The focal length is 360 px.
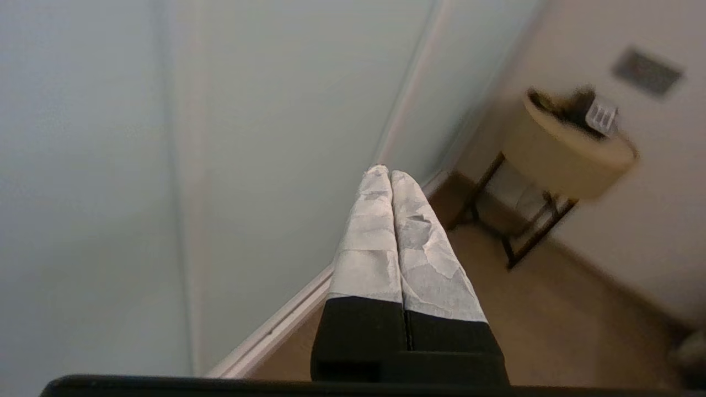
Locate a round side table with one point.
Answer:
[562, 154]

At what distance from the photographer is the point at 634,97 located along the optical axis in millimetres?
1233

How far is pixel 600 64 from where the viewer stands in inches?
48.99

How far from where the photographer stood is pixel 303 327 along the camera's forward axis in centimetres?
96.5

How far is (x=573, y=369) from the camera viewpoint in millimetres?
1263
